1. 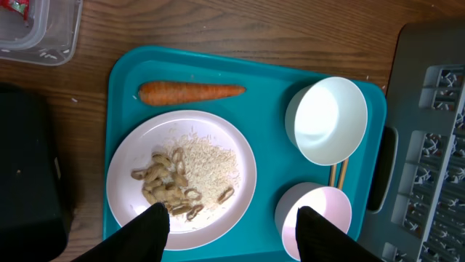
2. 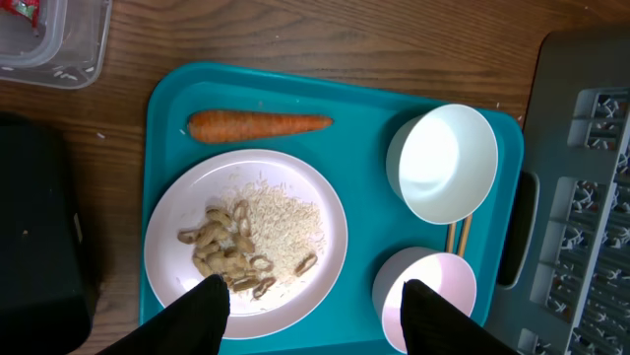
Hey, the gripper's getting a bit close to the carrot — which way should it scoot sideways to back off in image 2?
right
